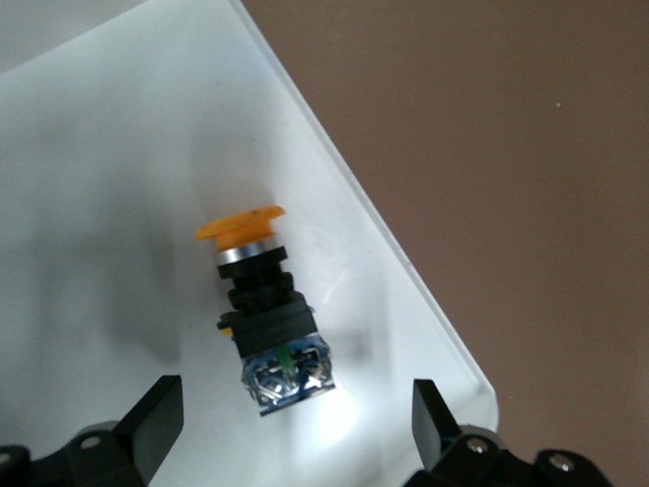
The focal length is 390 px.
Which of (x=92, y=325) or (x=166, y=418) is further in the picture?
(x=92, y=325)

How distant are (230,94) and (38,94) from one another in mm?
85

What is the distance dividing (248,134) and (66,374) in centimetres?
14.0

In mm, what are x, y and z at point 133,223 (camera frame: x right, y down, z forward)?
(-91, -10, 183)

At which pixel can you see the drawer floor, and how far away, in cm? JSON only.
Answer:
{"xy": [112, 152], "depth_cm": 18.1}

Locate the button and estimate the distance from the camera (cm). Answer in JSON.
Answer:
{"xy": [259, 304], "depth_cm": 16.5}

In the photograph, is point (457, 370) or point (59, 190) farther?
point (457, 370)

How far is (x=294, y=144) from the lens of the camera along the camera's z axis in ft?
0.639

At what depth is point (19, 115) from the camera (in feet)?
0.571

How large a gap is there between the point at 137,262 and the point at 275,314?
0.239 feet

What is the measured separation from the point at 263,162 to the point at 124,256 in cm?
7.9

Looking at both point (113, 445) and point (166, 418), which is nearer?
point (113, 445)

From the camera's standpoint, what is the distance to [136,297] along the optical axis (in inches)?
7.21

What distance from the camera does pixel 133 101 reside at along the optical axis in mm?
182

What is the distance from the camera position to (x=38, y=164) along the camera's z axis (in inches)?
6.91

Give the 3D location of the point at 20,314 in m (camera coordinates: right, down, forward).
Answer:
(-0.138, 0.031, 0.175)

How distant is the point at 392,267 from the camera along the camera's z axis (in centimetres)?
20.3

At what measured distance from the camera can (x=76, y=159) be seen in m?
0.178

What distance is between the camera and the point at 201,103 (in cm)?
18.6
